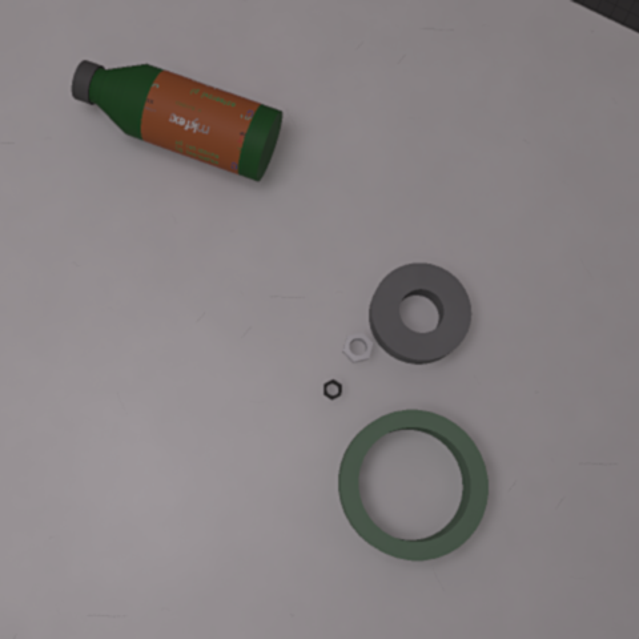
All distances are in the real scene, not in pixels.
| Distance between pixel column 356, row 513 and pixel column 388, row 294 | 0.15 meters |
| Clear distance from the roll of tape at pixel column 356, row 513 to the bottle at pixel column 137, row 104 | 0.19 meters |
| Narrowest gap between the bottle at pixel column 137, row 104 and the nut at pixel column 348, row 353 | 0.13 meters |
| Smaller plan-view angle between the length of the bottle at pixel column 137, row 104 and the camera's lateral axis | 20° |
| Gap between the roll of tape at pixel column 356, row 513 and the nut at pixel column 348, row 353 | 0.04 meters |
